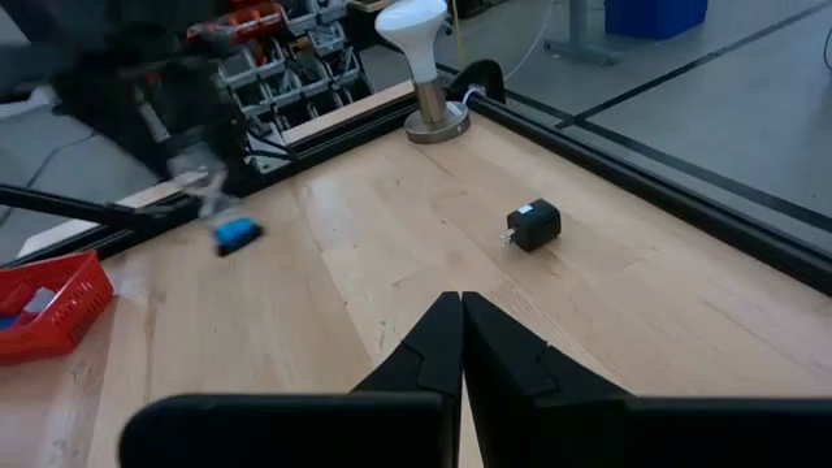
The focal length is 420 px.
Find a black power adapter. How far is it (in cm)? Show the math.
Location: (533, 224)
Endpoints: (507, 239), (558, 211)
Size in pixels = √((558 - 507)² + (239 - 211)²) = 58 px
Physical size ≈ 5.3 cm
Depth = focal length · physical size / size in pixels = 420 · 5.3 / 58 = 38.4 cm
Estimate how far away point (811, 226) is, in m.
1.351
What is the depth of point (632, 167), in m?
0.424
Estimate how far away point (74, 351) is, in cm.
44.2
